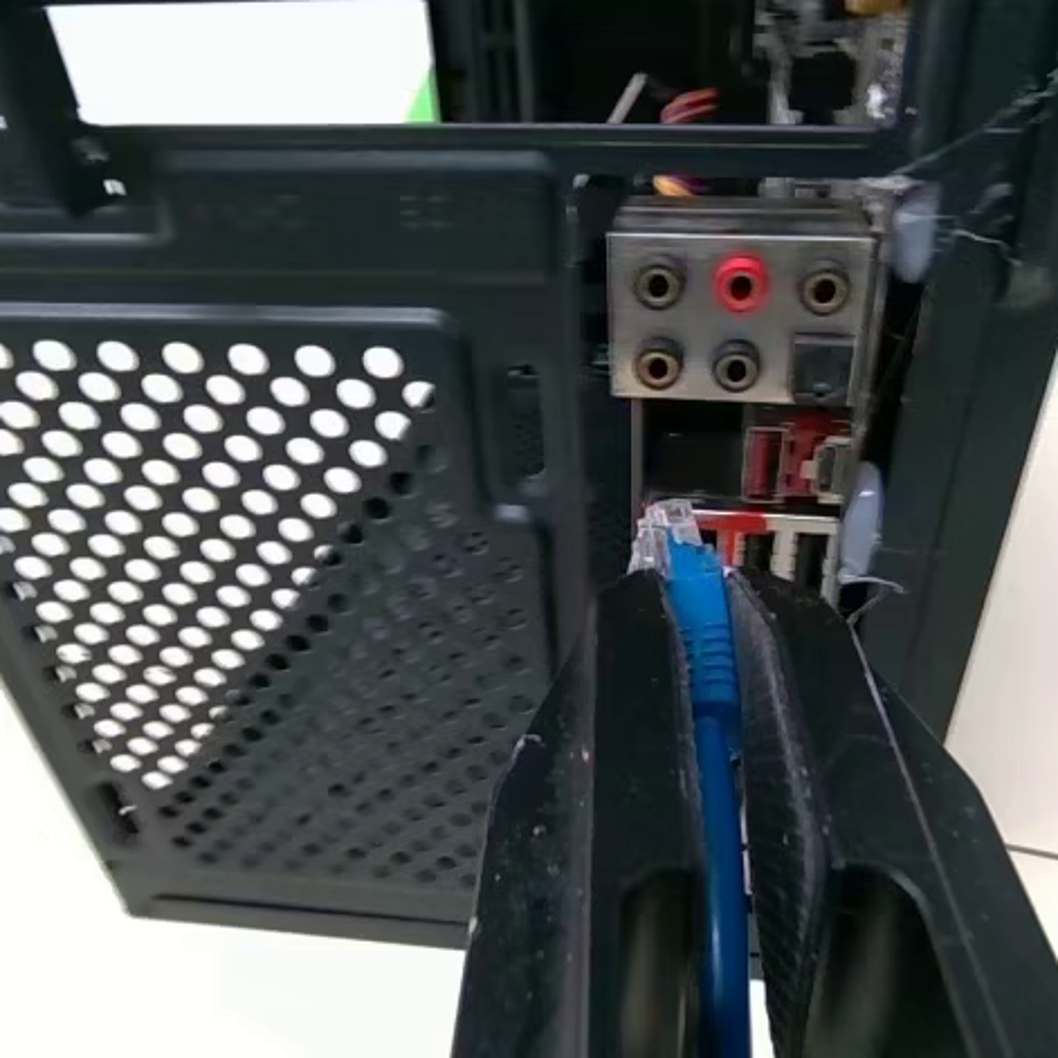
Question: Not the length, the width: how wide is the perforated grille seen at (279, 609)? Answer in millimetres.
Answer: 100 mm

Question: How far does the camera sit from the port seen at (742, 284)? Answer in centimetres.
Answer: 12.3 cm

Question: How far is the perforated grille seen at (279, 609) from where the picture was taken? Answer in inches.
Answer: 6.3 in

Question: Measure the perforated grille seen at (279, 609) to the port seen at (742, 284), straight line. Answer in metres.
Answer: 0.100 m

